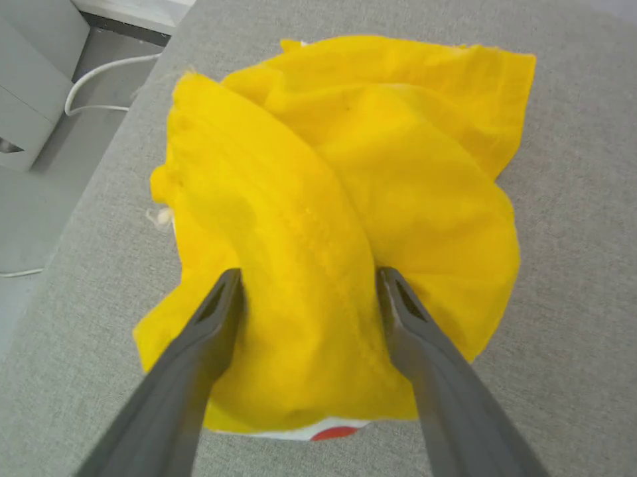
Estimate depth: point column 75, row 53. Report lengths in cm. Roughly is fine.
62 centimetres.
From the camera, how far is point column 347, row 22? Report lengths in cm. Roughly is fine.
24 centimetres.
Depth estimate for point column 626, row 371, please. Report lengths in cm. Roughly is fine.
16 centimetres.
